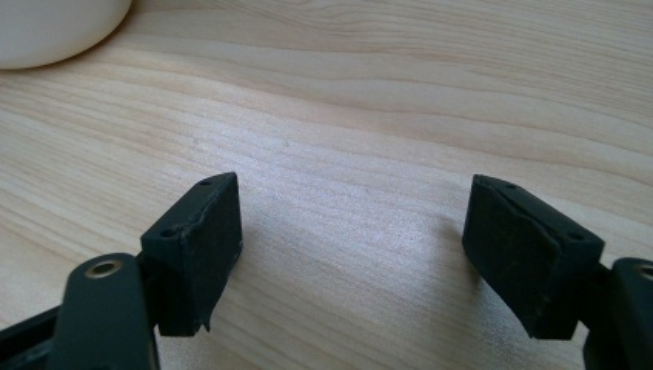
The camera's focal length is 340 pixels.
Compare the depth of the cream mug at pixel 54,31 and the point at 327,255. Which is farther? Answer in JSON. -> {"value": "cream mug at pixel 54,31"}
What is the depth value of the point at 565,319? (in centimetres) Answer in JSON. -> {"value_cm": 6.5}
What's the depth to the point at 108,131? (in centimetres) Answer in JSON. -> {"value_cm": 12.5}
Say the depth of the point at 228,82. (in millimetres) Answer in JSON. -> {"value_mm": 137}
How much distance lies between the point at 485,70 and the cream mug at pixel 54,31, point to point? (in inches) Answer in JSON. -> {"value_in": 6.8}
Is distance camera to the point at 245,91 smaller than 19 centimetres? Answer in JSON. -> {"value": true}
